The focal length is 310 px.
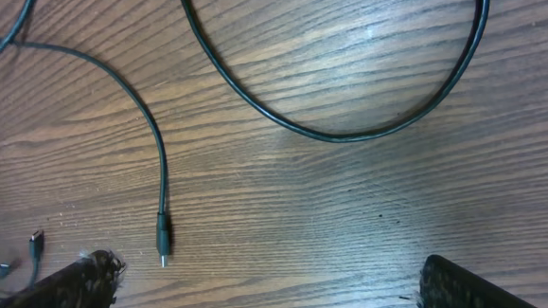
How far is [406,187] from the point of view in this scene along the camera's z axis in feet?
0.61

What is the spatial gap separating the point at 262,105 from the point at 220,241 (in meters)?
0.12

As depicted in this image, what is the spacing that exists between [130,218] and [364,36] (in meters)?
0.24

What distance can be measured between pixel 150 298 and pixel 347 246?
0.20 metres

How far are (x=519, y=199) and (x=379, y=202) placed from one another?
0.07 metres

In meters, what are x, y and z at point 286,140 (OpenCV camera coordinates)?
(0.008, -0.009, 0.205)

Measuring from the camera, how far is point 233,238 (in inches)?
9.46

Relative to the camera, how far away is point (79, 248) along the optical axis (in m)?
0.31

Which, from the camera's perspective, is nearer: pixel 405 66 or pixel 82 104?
pixel 405 66

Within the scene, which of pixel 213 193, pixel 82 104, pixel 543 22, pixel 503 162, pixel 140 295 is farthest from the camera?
pixel 140 295

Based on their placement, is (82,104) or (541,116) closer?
(541,116)

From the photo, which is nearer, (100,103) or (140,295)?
(100,103)

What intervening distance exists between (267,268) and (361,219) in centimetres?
8.5

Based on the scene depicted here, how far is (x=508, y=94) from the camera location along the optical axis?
0.16 m

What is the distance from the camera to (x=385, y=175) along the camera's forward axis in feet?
0.62

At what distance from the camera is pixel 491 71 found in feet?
0.52

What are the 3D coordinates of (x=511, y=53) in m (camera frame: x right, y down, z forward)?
(0.120, -0.051, 0.154)

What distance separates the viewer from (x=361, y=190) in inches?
7.76

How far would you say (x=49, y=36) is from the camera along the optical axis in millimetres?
248

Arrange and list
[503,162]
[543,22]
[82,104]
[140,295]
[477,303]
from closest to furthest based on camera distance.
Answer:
[477,303] → [543,22] → [503,162] → [82,104] → [140,295]

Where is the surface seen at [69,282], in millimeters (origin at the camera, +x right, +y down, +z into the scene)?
(-48, 30, 71)

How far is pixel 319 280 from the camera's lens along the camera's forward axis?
0.23 meters

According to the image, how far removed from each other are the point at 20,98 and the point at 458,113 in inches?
13.88
